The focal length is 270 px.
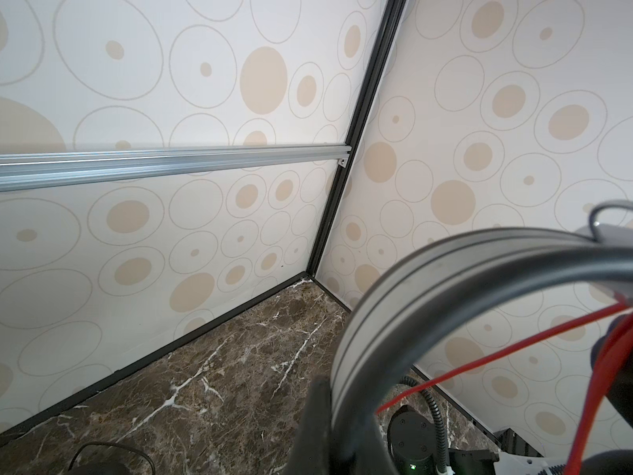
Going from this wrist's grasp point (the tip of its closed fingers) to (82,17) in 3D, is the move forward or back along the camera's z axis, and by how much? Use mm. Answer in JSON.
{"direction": "forward", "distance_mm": 210}

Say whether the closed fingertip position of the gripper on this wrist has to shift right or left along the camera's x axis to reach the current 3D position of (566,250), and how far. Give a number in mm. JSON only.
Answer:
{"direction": "right", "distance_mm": 48}

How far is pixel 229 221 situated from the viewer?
2.011 feet

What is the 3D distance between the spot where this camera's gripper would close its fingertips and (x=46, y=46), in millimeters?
423

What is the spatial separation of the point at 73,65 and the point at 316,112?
1.382 ft

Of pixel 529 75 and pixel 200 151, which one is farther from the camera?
pixel 529 75

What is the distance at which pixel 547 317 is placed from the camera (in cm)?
55.8

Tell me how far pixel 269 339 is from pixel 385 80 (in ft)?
2.297

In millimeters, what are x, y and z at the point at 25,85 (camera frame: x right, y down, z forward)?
(-304, -150, 304)

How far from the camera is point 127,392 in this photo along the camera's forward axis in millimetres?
544

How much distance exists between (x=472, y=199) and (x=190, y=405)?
0.740m

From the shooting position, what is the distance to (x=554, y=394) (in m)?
0.585

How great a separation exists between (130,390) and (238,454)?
9.55 inches

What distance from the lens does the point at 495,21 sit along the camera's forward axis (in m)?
0.505

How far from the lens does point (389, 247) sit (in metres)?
0.783

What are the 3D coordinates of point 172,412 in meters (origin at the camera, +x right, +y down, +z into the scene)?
(-0.275, 0.315, 0.535)

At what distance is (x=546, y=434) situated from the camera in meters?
0.617

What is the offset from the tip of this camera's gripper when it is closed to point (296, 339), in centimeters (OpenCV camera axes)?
(-5.9, 20.7, 63.4)

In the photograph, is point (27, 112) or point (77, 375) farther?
point (77, 375)

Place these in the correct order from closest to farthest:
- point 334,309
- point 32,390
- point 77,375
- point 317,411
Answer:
point 317,411, point 32,390, point 77,375, point 334,309

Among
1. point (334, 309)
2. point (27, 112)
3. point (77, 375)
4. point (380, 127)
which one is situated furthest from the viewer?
point (334, 309)

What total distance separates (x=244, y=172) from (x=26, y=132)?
0.304 meters

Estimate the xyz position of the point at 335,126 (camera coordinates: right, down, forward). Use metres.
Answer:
(0.053, -0.275, 0.702)

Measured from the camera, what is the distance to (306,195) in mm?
770

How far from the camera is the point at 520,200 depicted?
54.2 cm

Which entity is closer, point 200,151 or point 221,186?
point 200,151

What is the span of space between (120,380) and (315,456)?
67.2 cm
